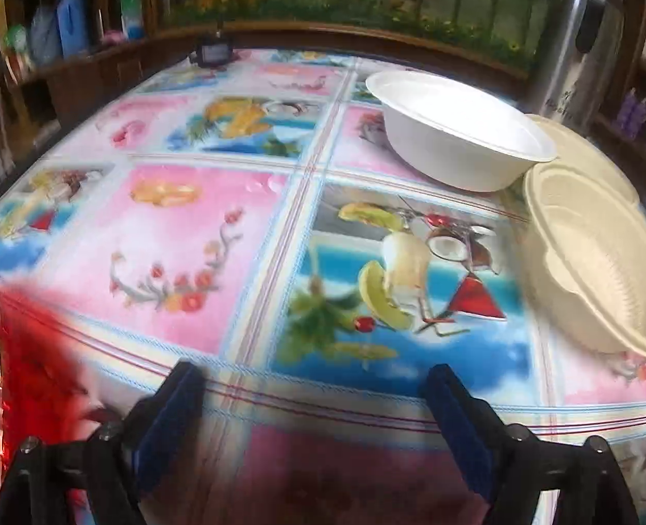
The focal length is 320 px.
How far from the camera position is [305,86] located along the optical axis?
12.95 inches

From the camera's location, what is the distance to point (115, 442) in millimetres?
59

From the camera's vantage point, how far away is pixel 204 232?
0.531ft

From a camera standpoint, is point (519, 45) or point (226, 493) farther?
point (519, 45)

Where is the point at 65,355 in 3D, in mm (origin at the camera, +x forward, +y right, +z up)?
(106, -119, -41)

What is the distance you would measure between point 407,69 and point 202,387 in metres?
0.517

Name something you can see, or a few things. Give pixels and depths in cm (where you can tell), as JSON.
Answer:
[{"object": "beige ribbed bowl", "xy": [600, 266]}, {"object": "white bowl", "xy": [462, 132]}, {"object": "fruit-print cloth", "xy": [194, 239], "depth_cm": 15.8}]

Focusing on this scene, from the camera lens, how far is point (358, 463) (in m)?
0.095

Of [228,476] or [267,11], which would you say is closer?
[228,476]

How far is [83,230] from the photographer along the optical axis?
15.8cm

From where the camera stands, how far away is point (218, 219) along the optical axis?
169mm

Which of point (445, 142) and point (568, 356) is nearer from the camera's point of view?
point (568, 356)

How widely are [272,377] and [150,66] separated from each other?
4.703ft

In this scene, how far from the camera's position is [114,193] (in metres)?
0.183

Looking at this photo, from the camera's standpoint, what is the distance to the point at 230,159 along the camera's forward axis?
0.692 feet

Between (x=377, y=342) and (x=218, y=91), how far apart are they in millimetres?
329

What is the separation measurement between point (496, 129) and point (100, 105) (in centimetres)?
45.8

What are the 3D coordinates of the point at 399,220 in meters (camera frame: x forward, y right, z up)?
(0.179, 0.044, 0.024)
